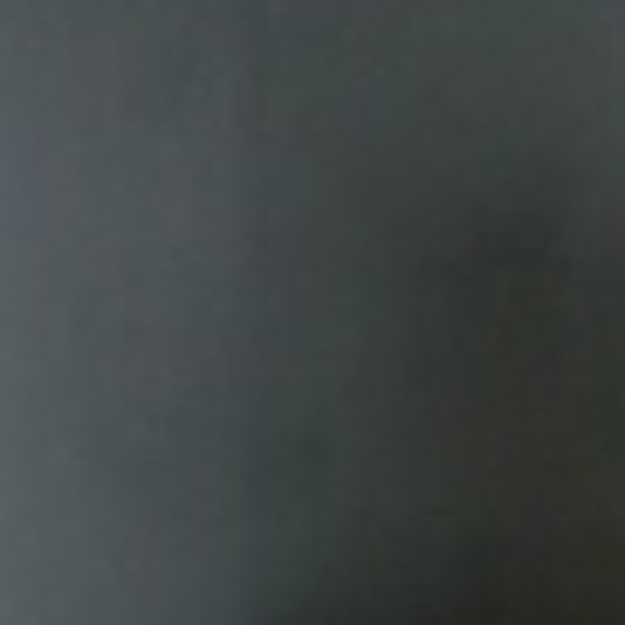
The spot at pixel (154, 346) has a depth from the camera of 12.6 centimeters.
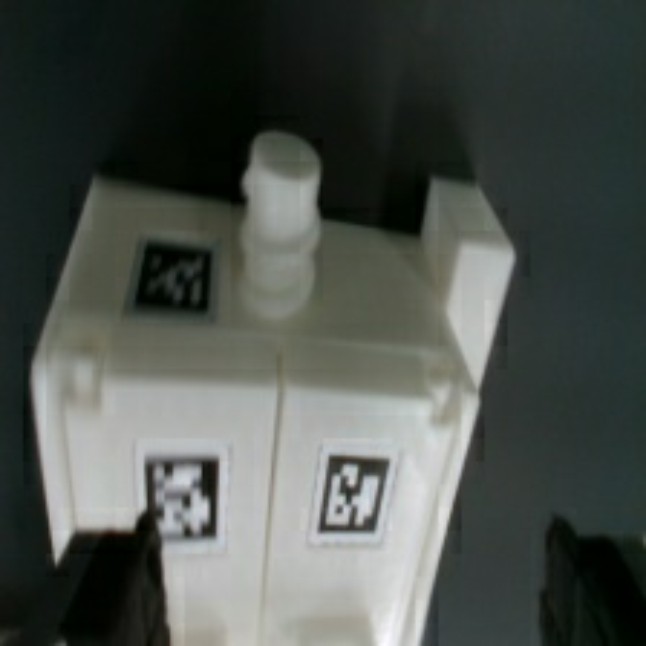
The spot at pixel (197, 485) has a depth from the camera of 13.1 centimeters.
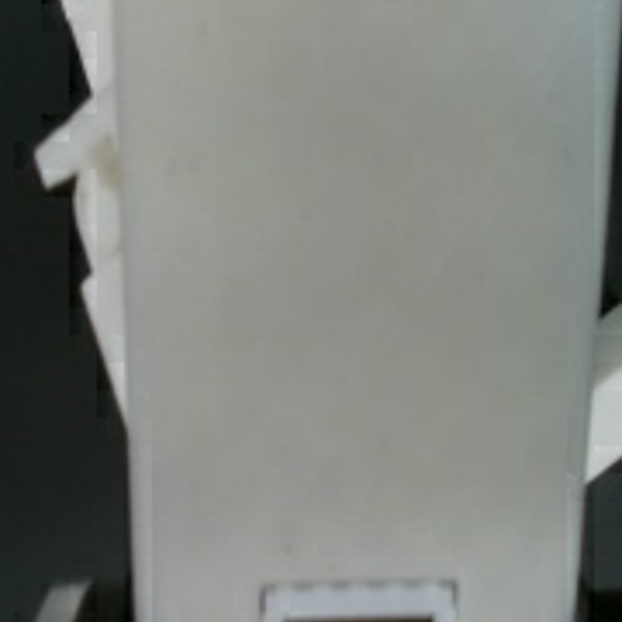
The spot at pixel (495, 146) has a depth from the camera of 6.3 centimeters.
